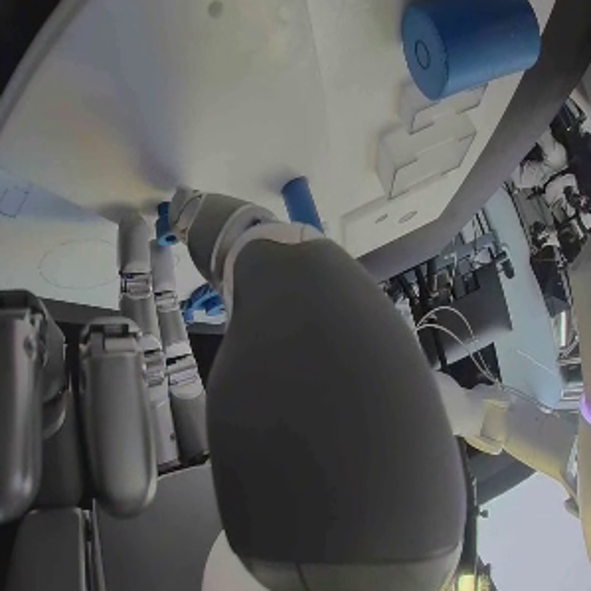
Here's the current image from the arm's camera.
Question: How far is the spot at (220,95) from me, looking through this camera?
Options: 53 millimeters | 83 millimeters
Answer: 83 millimeters

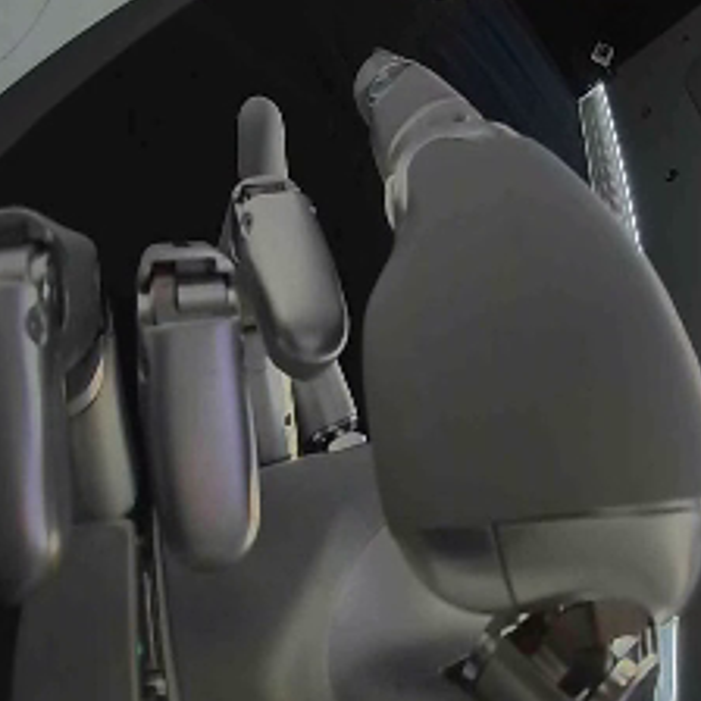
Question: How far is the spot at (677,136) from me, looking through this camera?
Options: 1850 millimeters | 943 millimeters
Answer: 1850 millimeters

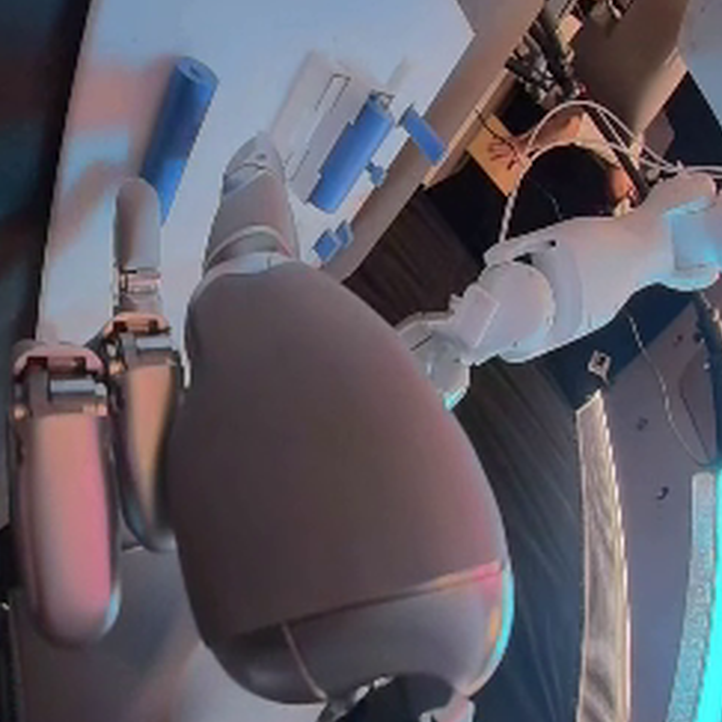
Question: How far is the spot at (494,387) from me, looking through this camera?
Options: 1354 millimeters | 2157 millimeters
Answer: 2157 millimeters

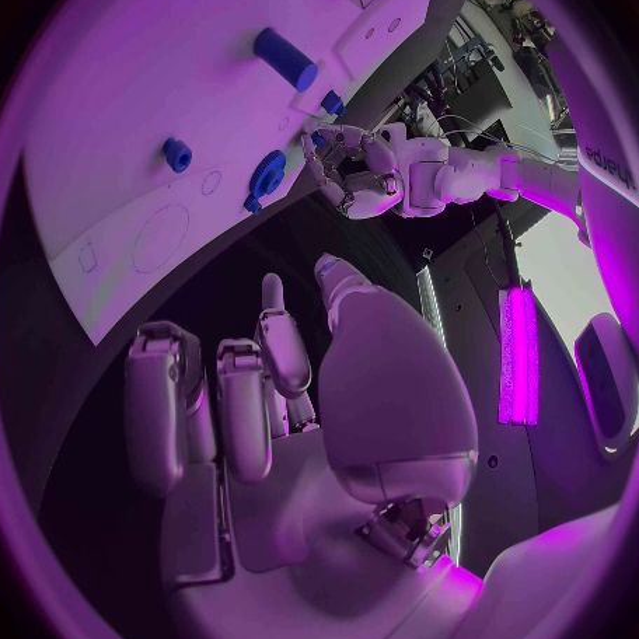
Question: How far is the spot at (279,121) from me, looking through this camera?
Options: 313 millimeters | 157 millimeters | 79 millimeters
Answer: 157 millimeters

